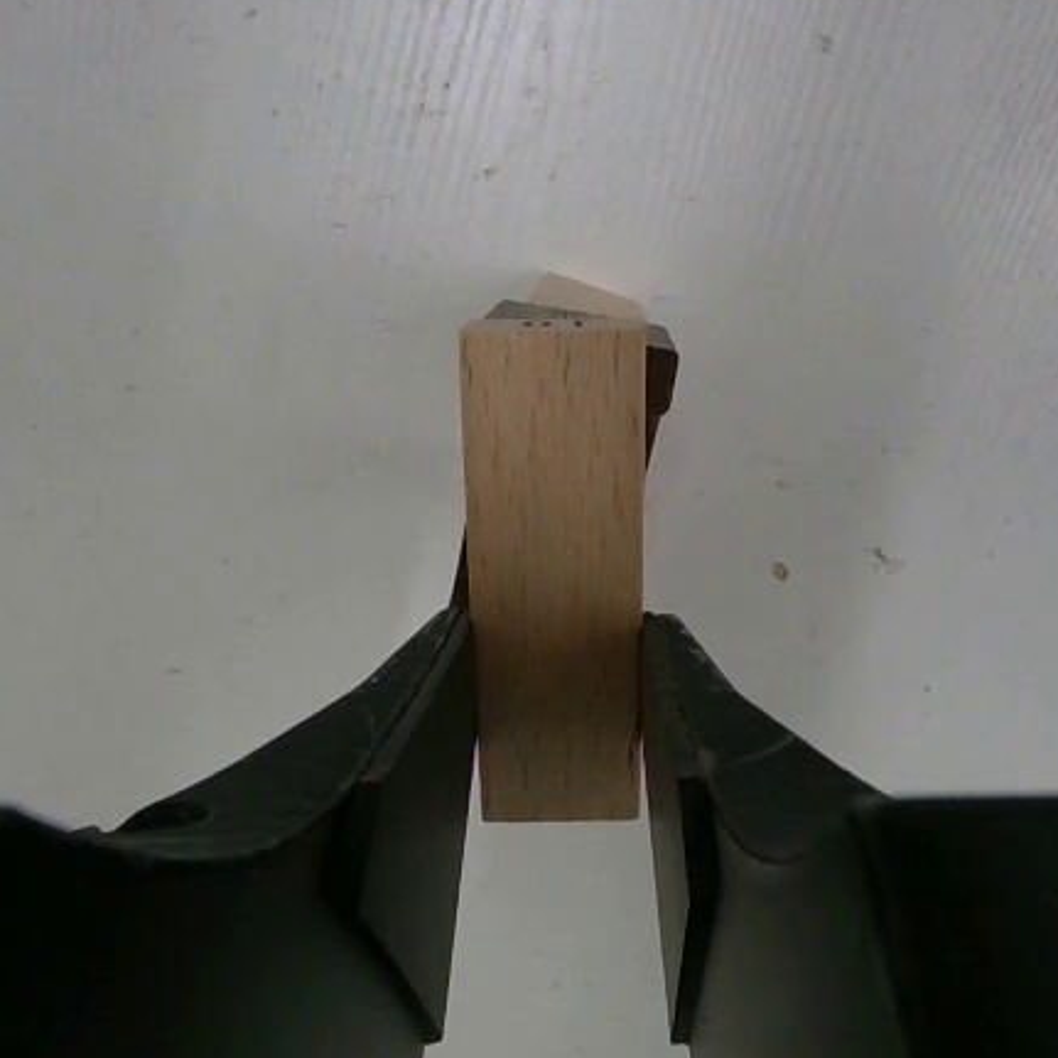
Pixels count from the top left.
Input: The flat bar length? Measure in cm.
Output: 7.8 centimeters
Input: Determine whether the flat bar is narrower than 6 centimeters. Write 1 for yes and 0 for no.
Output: 1
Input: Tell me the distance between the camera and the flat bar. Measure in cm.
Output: 14.1 centimeters
